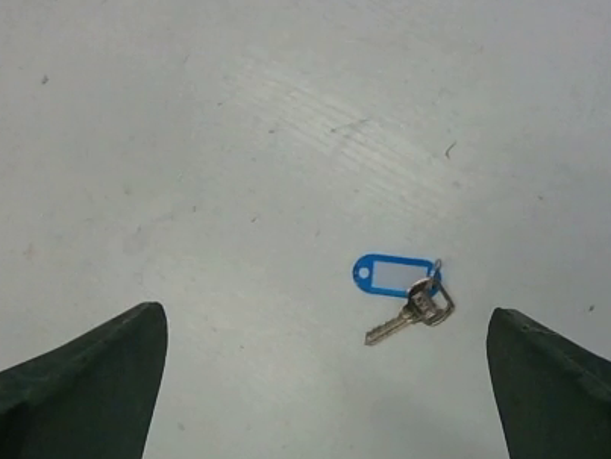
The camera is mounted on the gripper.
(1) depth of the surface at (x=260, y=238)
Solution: Approximately 34.8cm.
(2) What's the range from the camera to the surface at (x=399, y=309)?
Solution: 32.7cm.
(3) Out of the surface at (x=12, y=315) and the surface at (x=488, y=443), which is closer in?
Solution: The surface at (x=488, y=443).
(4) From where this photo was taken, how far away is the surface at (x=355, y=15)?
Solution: 34.2cm.
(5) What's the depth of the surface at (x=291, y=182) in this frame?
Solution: Its depth is about 34.6cm.
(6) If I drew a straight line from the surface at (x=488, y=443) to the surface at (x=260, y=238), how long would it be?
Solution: Looks like 17.0cm.
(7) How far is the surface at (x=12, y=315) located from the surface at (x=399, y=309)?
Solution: My estimate is 24.4cm.
